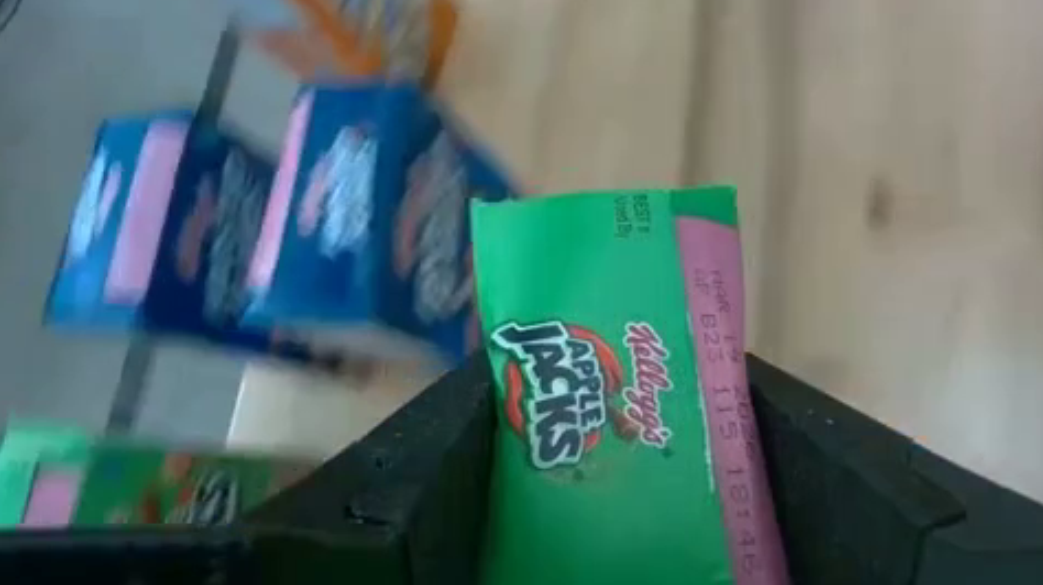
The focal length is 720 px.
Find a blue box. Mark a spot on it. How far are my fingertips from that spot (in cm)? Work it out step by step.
Where the fingertips would meet: pixel (615, 381), depth ≈ 11.0 cm
Blue box: pixel (170, 214), depth ≈ 21.3 cm
Ahead = object depth − fingertip depth = 21.3 − 11.0 = 10.3 cm
Right of the fingertips ≈ -12.4 cm
Down from the fingertips ≈ -3.2 cm
Total distance = √(ahead² + right² + down²) = √(10.3² + (-12.4)² + (-3.2)²) = 16.4 cm
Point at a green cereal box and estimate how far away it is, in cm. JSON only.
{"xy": [634, 548], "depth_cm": 8.1}
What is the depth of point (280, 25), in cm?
27.4
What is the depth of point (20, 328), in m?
1.690
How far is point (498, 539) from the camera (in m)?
0.083
